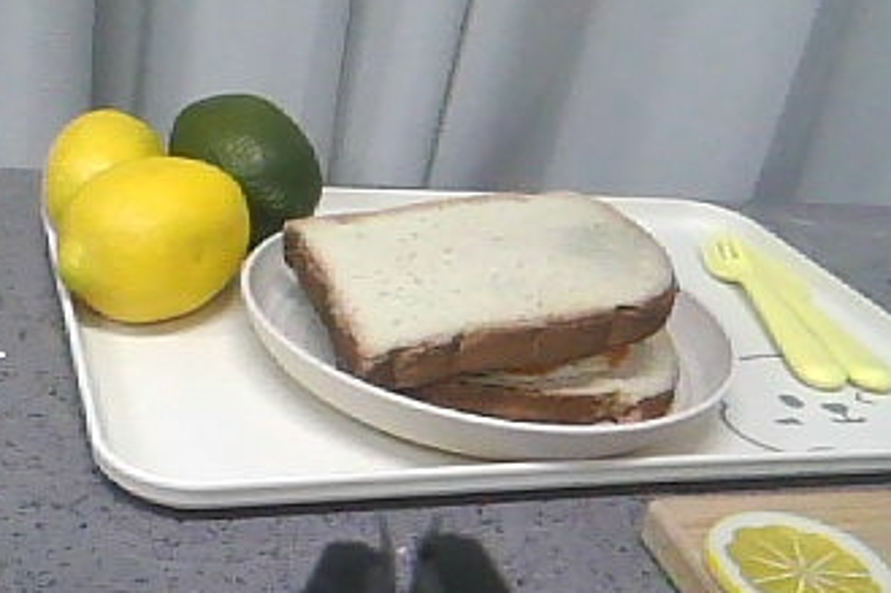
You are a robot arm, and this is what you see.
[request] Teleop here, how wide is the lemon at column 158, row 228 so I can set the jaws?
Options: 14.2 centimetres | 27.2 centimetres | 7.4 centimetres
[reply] 7.4 centimetres
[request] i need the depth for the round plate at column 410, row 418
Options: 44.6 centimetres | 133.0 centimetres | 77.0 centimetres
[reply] 44.6 centimetres
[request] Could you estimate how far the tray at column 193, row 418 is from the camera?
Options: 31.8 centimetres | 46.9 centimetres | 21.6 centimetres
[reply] 46.9 centimetres
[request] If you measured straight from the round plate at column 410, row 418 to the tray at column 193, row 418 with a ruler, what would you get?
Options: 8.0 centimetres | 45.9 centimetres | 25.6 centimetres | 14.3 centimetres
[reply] 8.0 centimetres
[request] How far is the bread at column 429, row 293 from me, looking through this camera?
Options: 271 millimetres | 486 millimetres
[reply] 486 millimetres
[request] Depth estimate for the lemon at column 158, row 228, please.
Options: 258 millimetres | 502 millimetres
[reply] 502 millimetres
